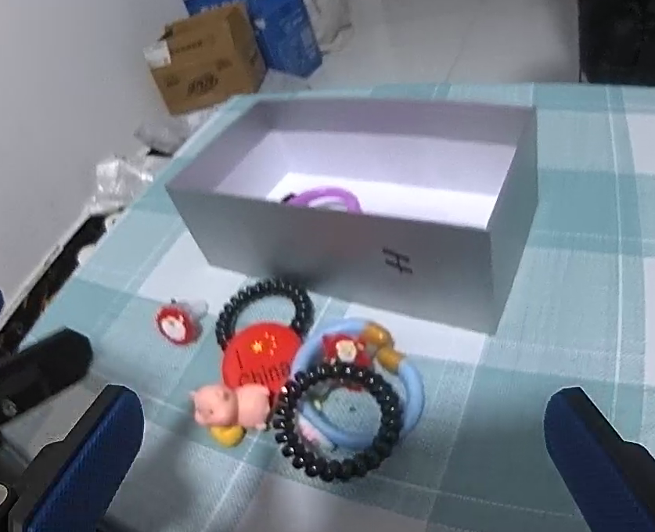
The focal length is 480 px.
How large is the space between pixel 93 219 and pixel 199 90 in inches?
17.05

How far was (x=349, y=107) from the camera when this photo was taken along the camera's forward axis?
275mm

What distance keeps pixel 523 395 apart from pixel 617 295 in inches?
2.74

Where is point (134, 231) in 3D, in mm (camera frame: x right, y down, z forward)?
(-148, -26, 349)

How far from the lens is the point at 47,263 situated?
1.031 metres

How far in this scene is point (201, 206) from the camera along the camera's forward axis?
250 mm

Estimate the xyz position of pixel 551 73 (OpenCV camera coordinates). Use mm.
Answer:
(618, -532, 1158)

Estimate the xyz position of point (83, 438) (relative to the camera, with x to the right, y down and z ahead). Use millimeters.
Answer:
(-48, 34, 82)

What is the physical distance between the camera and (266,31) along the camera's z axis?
125.1 centimetres

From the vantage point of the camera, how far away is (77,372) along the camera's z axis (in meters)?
0.140

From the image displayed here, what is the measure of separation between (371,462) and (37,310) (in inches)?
41.76

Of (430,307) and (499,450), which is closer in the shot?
(499,450)

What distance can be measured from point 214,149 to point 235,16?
1028mm

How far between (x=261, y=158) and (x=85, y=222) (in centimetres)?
97.8

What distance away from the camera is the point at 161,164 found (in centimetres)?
112.6

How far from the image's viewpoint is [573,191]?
25.3 centimetres

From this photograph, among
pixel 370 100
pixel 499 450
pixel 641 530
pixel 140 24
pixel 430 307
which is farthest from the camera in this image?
pixel 140 24

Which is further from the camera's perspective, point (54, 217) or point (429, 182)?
point (54, 217)

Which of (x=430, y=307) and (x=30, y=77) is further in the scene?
(x=30, y=77)

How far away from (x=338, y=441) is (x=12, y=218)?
1067mm

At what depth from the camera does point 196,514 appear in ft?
0.595

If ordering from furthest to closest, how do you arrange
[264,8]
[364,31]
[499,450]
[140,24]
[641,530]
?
1. [364,31]
2. [264,8]
3. [140,24]
4. [499,450]
5. [641,530]

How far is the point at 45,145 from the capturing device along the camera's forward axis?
98.9 centimetres
